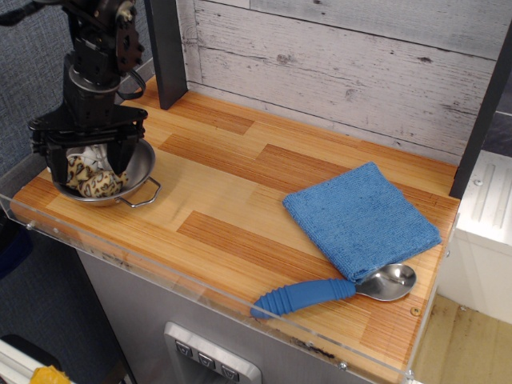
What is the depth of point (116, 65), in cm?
37.5
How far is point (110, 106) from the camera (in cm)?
41.3
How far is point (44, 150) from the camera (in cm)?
41.8
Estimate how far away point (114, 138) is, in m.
0.451
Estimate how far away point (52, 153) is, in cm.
41.2
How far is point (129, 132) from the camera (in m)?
0.449
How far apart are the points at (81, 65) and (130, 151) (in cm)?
10.3
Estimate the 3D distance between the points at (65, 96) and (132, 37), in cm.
9.9
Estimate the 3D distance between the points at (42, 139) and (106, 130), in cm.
5.6
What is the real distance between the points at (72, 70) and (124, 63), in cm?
4.5
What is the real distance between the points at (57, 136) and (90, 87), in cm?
6.1
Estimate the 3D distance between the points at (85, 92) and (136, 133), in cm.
7.6
